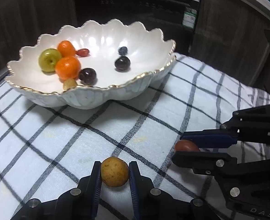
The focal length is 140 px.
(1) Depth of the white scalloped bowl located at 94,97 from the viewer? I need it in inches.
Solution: Approx. 5.2 inches
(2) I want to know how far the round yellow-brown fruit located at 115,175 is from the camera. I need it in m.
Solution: Approx. 0.096 metres
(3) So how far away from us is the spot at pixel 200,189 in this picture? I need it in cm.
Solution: Approx. 12.3 centimetres
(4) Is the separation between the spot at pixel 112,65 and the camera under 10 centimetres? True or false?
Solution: False
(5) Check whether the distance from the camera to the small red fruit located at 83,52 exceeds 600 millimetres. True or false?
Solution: False
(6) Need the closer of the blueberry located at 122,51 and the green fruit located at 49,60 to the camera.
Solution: The green fruit
